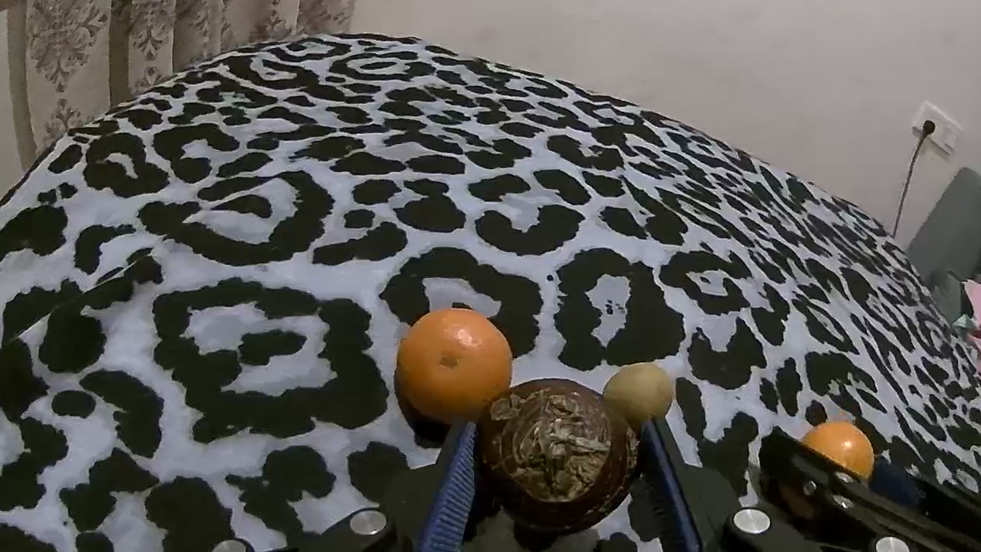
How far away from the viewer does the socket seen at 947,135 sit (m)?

Around 0.991 m

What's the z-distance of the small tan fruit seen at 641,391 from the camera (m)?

Around 0.179 m

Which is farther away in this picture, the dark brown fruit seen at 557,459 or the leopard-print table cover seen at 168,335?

The leopard-print table cover

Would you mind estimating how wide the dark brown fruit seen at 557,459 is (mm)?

Around 35 mm

